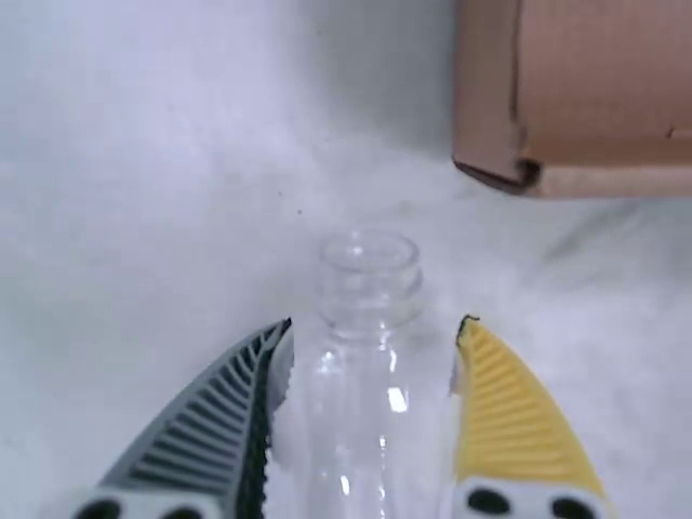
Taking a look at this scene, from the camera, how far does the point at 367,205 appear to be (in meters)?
0.126

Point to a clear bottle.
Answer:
(368, 325)

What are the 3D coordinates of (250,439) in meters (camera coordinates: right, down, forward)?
(-0.017, 0.032, 0.088)

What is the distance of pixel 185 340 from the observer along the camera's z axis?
0.446 feet

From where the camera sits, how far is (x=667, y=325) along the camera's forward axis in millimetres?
132

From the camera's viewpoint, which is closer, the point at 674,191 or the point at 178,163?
the point at 674,191

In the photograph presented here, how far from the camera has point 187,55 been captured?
0.386 feet

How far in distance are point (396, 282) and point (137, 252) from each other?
69 millimetres

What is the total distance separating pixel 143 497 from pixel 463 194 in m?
0.095

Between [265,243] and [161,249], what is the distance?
1.09 inches

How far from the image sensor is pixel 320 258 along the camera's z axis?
5.08 inches

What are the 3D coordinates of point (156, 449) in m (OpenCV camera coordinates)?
(-0.033, 0.032, 0.084)

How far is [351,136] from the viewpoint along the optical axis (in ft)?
0.398

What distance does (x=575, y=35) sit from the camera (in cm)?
11.1

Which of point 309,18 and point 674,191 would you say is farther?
point 309,18

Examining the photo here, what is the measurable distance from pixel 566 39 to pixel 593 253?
53mm

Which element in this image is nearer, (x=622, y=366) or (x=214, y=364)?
(x=214, y=364)

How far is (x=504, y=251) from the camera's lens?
5.03 inches
